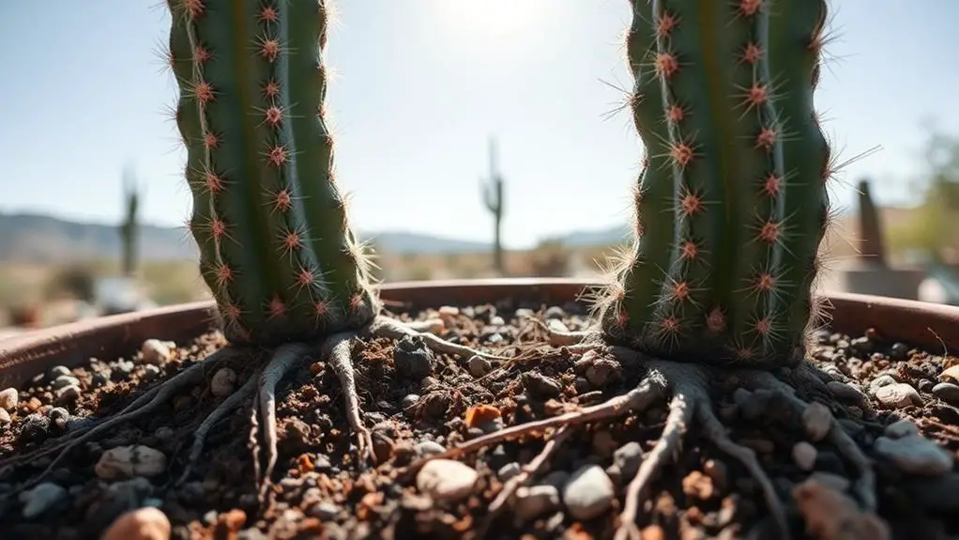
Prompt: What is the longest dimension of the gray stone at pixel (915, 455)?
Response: I'd say 26 mm.

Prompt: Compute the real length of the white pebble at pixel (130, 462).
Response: Estimated 28 mm.

